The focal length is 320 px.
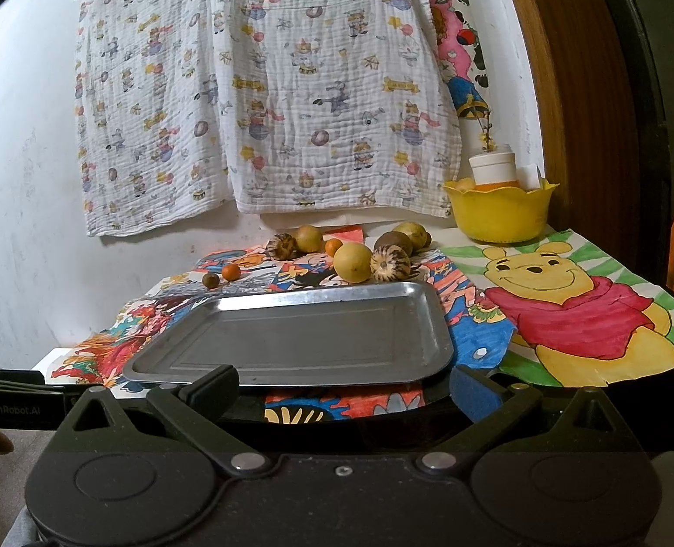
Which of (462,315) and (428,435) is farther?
(462,315)

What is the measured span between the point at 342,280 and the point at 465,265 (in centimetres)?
17.6

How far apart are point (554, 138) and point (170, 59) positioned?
33.44 inches

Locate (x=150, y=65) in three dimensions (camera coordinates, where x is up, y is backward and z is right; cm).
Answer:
(52.0, -58.5, -46.2)

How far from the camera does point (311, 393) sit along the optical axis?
0.751 feet

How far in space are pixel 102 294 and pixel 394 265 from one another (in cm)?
93.1

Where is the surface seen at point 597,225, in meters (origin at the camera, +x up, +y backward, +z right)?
(0.098, -0.464, 0.490)

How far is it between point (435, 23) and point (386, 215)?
44.3 cm

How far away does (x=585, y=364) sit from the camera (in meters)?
0.20

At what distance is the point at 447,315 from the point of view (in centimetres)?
28.6

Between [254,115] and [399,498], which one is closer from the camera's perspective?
[399,498]

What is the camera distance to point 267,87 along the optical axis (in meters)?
0.58

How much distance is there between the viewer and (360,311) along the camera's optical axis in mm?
356

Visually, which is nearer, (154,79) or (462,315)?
(462,315)

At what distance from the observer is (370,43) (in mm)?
529

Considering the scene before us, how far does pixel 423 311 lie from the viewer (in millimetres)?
315

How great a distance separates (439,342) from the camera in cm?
23.6
